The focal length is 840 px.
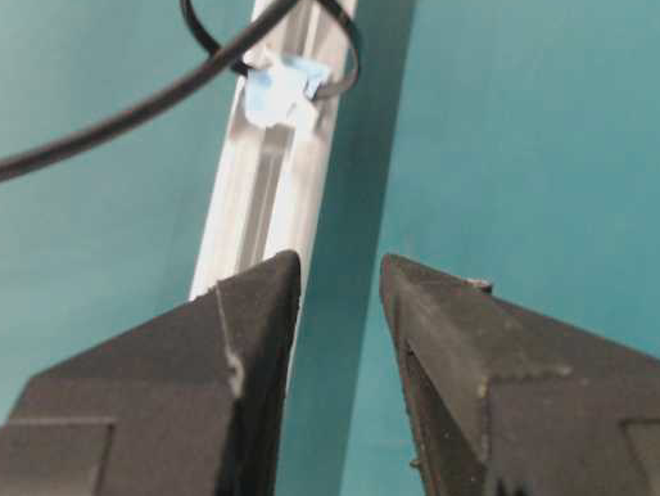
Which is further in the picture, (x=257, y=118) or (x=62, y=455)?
(x=257, y=118)

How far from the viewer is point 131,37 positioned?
0.259 metres

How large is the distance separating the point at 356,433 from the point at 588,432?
0.165 meters

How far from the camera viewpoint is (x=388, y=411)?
23.7 centimetres

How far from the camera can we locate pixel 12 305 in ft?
0.757

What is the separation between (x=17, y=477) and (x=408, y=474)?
0.583ft

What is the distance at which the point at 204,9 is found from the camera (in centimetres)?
26.6

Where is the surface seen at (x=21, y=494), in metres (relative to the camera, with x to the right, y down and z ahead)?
(-0.024, 0.019, 0.065)

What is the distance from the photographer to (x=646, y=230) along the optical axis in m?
0.266

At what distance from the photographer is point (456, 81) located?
0.890 ft

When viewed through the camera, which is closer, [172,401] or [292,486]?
[172,401]

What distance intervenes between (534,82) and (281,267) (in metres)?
0.172

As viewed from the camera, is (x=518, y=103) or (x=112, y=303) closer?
(x=112, y=303)

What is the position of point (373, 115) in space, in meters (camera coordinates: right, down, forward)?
(0.014, -0.042, 0.263)

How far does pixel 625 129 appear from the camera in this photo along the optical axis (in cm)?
27.6

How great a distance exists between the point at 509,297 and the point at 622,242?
4.3 centimetres

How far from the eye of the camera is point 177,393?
7.6 centimetres
